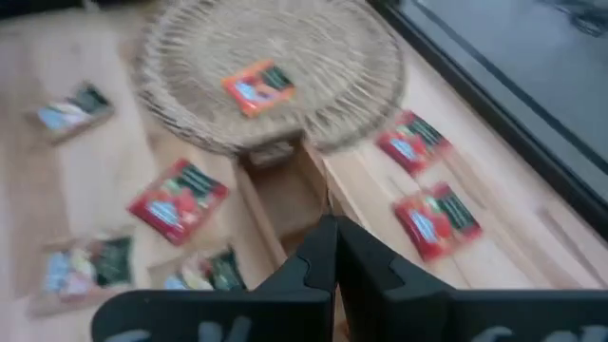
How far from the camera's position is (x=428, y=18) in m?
2.059

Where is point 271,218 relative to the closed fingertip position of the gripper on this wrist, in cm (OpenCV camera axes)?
(-4.4, 2.6, 19.2)

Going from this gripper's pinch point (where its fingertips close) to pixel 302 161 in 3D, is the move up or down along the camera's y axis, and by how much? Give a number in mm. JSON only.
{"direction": "up", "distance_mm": 31}

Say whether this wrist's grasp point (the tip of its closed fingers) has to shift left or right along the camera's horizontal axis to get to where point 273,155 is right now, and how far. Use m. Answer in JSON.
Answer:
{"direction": "left", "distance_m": 0.042}

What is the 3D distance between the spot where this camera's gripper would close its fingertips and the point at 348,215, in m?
0.159

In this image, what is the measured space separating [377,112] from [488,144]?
14.5 cm

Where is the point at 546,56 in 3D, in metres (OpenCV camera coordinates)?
(1.549, -0.752, 1.962)

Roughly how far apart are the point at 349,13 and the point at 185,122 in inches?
12.56

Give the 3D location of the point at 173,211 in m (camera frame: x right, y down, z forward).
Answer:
(-0.128, 0.037, 0.299)

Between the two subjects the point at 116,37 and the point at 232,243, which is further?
the point at 116,37

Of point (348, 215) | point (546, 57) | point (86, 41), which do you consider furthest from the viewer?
point (546, 57)

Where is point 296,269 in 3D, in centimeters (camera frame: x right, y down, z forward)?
(-0.2, 2.1, 6.7)

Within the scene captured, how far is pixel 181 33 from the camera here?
1.421 feet

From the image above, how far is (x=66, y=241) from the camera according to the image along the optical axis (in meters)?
0.278

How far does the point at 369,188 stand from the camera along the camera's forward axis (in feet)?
1.108

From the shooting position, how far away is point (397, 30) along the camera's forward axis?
48.9cm

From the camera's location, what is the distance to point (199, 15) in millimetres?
457

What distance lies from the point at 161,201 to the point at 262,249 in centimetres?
11.1

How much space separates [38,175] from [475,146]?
1.602 feet

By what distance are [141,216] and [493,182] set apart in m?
0.383

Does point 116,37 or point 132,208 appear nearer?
point 132,208

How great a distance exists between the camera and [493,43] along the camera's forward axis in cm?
198.2

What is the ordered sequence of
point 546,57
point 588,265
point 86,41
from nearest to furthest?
point 588,265, point 86,41, point 546,57

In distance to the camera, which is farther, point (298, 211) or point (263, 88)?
point (263, 88)

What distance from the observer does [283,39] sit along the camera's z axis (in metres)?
0.444

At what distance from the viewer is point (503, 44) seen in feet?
6.536

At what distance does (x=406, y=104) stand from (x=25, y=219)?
0.436 m
